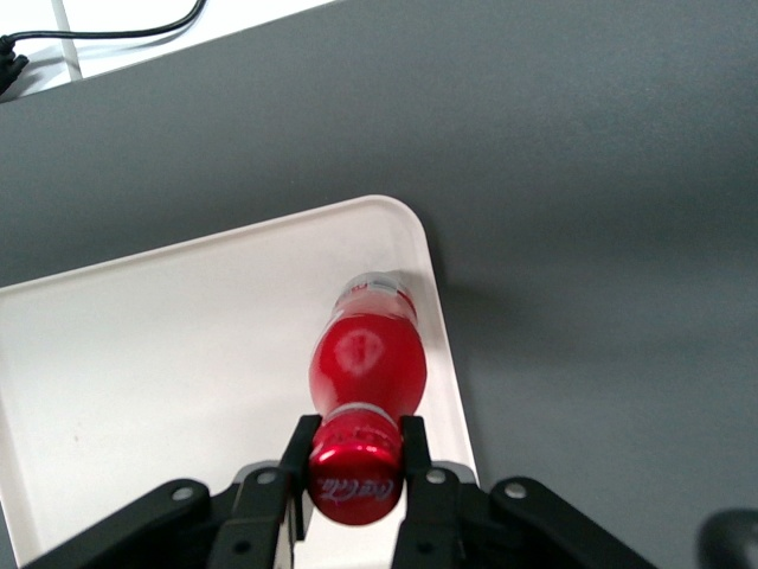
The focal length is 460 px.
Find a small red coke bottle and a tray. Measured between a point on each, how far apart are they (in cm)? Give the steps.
Small red coke bottle: at (370, 360), depth: about 17.2 cm
Tray: at (154, 366), depth: about 34.3 cm
Offset in the image plane: about 17.2 cm
Depth offset = 34.3 - 17.2 = 17.1 cm
Straight-line distance = sqrt(offset in the image plane^2 + depth offset^2) = sqrt(17.2^2 + 17.1^2) = 24.3 cm
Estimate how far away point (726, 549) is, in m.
0.30
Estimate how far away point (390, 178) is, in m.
0.31
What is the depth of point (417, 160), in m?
0.31
